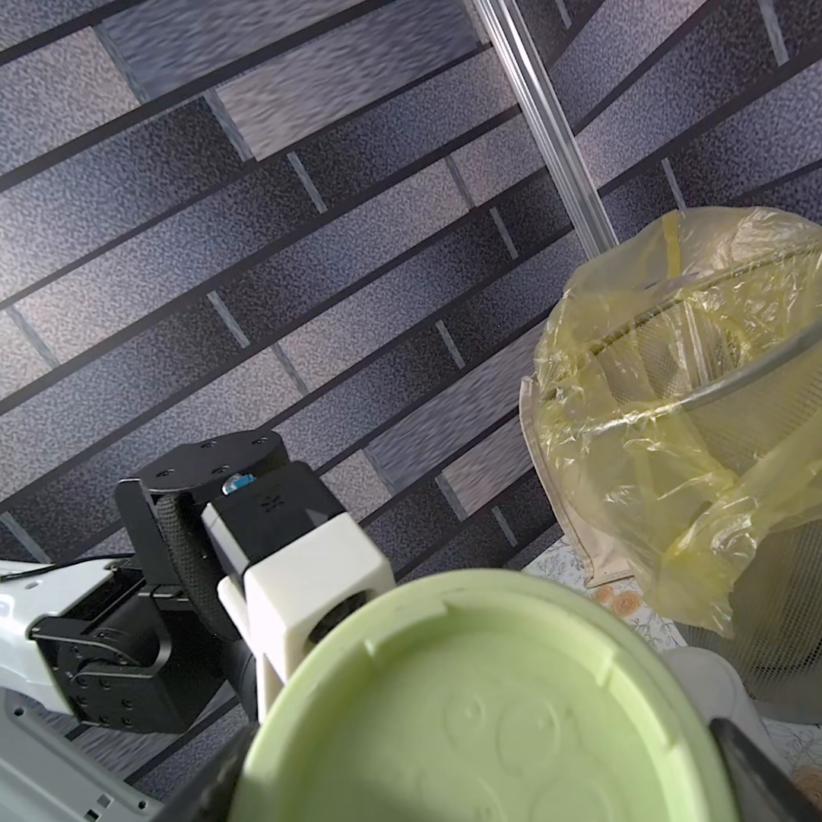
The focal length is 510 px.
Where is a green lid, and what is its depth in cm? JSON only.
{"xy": [484, 762], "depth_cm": 8.3}
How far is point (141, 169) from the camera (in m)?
0.583
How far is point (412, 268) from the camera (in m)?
0.704
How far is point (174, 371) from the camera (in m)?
0.623
